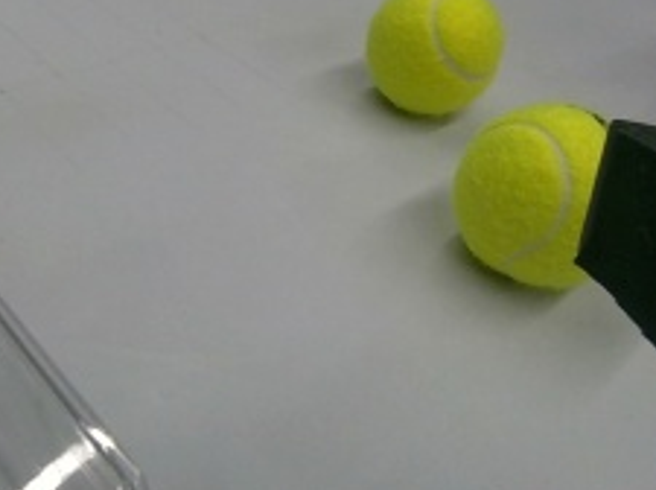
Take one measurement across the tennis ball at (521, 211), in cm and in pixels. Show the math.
Actual size: about 5.9 cm
Endpoints: (512, 275), (536, 107)
Size in pixels = sqrt((536 - 512)^2 + (275 - 107)^2) = 170 px
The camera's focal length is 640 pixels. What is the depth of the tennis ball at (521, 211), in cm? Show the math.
Depth = focal length * actual size / size in pixels = 640 * 5.9 / 170 = 22.2 cm
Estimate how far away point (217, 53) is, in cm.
35.5
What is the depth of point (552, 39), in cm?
43.0
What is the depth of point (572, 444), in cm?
19.1
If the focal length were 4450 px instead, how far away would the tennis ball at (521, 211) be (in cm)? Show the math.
Depth = focal length * actual size / size in pixels = 4450 * 5.9 / 170 = 154.4 cm
